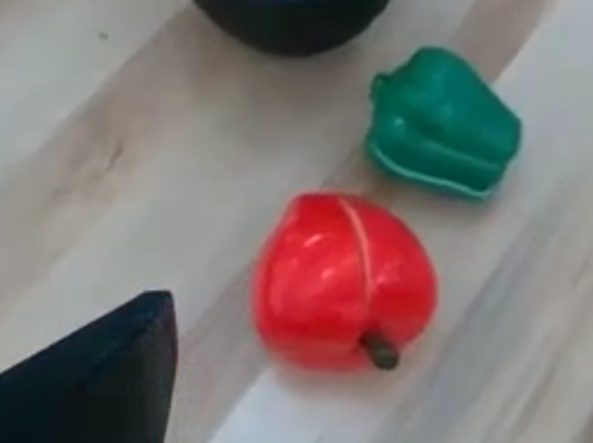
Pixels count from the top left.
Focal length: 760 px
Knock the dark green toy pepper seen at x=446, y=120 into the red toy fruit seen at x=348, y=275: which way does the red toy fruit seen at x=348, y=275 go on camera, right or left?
left

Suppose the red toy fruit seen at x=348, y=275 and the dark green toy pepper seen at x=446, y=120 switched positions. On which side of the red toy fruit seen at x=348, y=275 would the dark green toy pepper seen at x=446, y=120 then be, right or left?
left

